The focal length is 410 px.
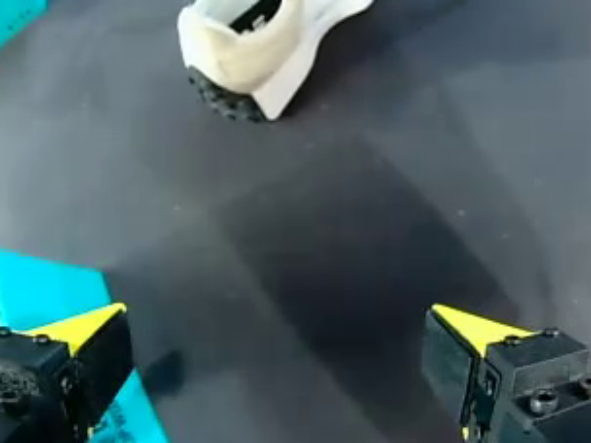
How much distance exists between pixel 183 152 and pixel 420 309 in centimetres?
25.3

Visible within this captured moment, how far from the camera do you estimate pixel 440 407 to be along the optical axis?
0.967ft

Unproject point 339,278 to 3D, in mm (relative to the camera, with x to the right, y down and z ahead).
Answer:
(35, 47, 329)

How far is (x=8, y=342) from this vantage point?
67mm

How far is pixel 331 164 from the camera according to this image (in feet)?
1.138

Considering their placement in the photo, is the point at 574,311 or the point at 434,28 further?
the point at 434,28

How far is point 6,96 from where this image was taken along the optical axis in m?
0.446

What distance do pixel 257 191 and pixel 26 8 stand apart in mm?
460

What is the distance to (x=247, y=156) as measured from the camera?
36.2 centimetres

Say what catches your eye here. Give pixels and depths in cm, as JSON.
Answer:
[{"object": "shoe", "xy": [282, 10], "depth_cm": 28.9}]

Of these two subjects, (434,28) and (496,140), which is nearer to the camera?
(496,140)

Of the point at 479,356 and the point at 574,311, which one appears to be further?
the point at 574,311

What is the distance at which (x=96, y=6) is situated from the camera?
1.452ft

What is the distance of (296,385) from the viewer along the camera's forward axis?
1.046ft

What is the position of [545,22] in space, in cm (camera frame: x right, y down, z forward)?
(26.3, -19.3, 33.1)

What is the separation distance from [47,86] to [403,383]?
1.675 ft

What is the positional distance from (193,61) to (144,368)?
0.888ft

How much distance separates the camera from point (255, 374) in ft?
1.070
